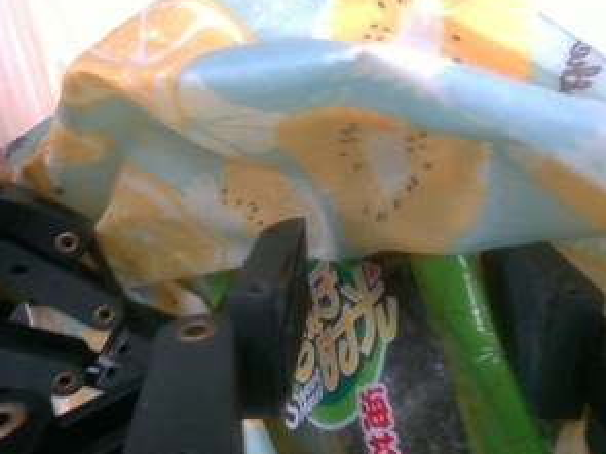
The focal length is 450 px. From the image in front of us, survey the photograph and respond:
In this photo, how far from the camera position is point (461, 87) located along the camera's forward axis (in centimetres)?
7.1

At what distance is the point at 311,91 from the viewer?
8.2 centimetres

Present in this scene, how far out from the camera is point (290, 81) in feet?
0.268

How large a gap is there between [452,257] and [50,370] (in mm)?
102

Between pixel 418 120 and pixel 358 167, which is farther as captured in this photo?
pixel 358 167

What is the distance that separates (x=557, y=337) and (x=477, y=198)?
0.029 meters

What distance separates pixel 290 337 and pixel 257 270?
0.53 inches

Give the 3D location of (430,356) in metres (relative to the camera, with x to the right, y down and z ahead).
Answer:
(0.026, 0.026, 0.089)

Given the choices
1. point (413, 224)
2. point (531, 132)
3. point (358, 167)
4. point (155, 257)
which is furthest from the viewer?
point (155, 257)

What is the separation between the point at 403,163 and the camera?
0.367ft

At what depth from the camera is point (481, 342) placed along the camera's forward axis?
8.3 cm

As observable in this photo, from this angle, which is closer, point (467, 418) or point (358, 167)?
point (467, 418)

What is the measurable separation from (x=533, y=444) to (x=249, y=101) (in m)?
0.084

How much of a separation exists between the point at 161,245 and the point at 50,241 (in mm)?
41

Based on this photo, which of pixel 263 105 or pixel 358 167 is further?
pixel 358 167

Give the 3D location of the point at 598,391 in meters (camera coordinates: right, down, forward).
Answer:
(0.048, 0.027, 0.068)

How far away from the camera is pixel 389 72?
0.074 metres

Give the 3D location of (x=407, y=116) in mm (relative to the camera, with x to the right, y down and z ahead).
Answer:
(19, -20, 77)

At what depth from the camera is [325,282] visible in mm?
110

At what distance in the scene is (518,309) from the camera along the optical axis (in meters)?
0.080

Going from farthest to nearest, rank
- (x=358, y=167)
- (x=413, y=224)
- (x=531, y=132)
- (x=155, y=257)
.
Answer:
(x=155, y=257) > (x=358, y=167) > (x=413, y=224) > (x=531, y=132)

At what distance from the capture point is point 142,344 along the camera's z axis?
0.421ft
